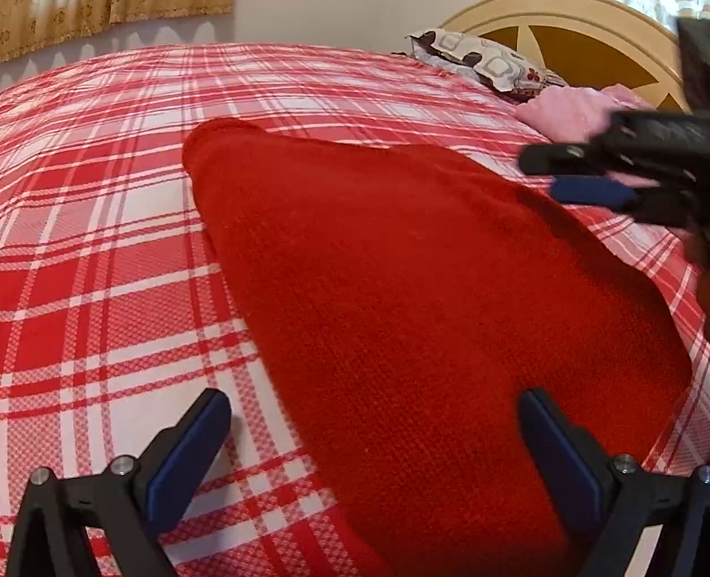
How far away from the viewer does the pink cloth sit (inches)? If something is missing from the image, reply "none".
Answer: 22.6 inches
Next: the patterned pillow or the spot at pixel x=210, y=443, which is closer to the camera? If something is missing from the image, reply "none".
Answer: The spot at pixel x=210, y=443
